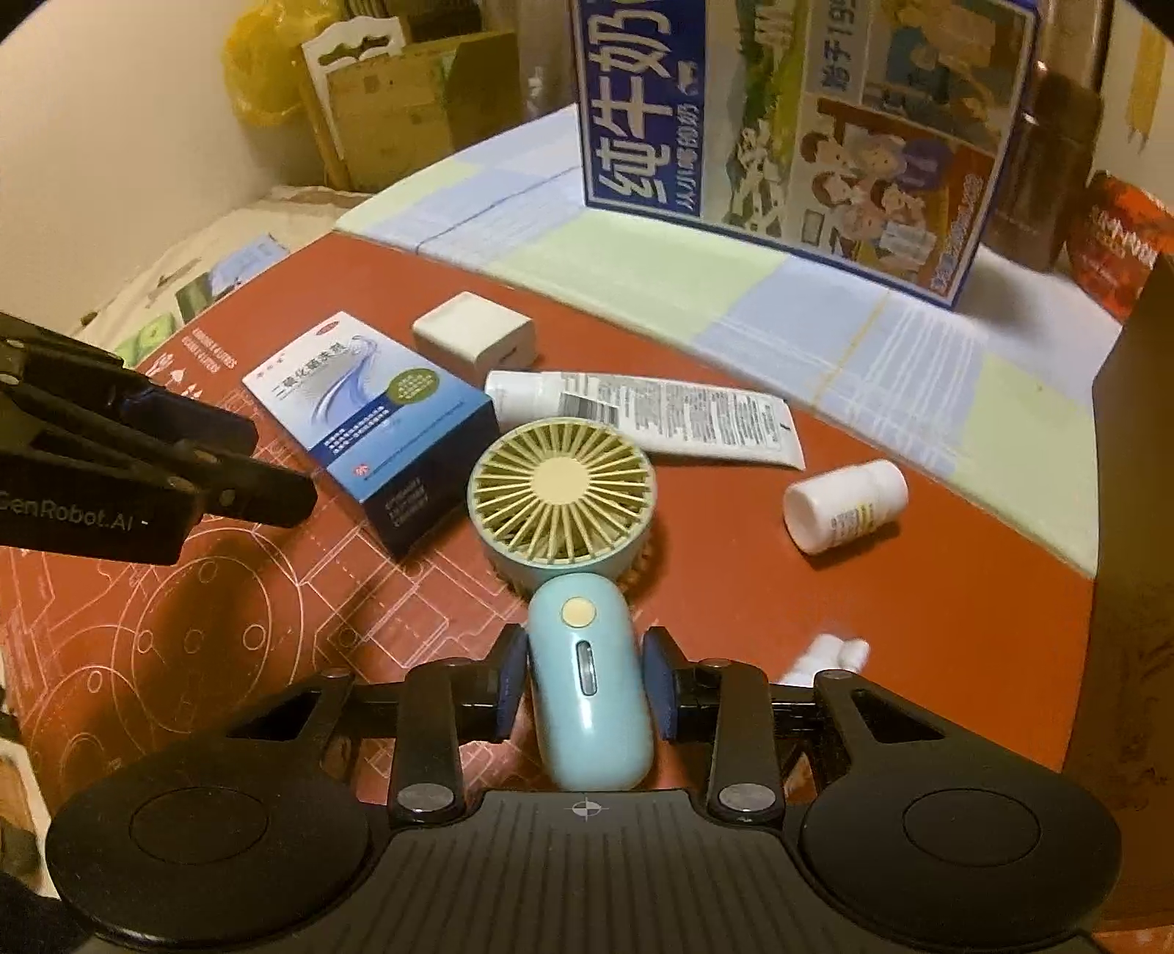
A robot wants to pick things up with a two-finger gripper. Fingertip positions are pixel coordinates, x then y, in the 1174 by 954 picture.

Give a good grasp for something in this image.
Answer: [[818, 470], [872, 567]]

